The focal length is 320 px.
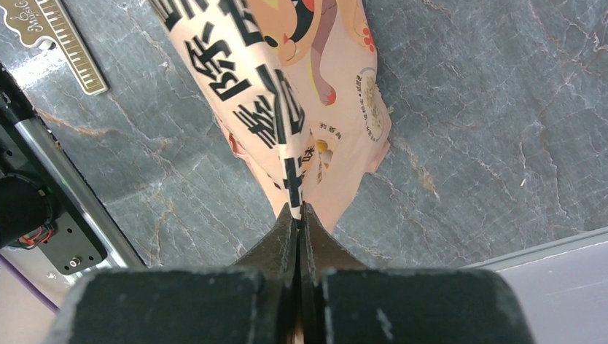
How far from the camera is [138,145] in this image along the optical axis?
31.8 cm

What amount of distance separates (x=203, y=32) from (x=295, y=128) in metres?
0.039

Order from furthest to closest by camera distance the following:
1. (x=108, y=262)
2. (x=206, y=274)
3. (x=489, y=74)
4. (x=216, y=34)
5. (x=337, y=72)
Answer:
(x=108, y=262) → (x=489, y=74) → (x=337, y=72) → (x=216, y=34) → (x=206, y=274)

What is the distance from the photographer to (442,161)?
290 millimetres

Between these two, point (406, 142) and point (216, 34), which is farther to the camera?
point (406, 142)

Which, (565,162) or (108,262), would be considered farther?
(108,262)

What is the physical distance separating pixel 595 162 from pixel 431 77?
166 mm

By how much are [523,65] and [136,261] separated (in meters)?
0.445

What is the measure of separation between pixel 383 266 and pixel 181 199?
0.757ft

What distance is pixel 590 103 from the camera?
25.9 centimetres

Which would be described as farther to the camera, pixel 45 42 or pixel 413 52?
pixel 45 42

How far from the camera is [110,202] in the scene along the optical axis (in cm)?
34.7

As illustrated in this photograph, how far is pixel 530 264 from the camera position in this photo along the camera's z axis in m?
0.320

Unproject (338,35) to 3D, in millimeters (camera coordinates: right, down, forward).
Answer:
(20, -79, 181)

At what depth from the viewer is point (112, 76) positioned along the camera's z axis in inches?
11.61

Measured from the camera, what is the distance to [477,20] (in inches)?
9.70

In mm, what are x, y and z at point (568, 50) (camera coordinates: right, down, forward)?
(209, -96, 247)

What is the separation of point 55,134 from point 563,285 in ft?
1.811

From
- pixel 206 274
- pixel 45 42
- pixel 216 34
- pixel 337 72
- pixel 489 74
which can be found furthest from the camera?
pixel 45 42

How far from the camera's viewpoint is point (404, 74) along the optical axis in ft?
0.874

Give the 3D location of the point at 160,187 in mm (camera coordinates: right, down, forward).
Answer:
(-152, 17, 333)

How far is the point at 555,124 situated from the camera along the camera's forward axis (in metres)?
0.268

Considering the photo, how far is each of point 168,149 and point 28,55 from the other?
6.15 inches
